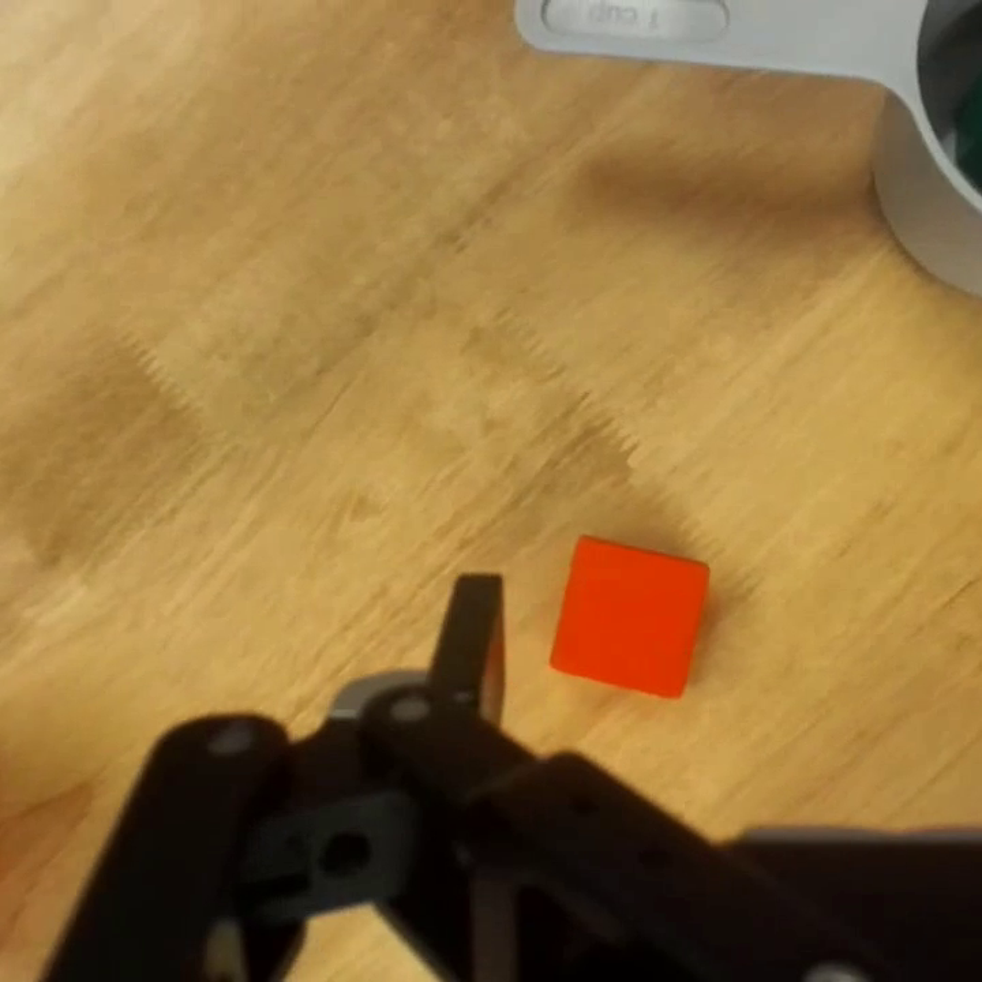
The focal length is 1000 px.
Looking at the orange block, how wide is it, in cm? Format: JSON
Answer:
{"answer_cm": 3.2}
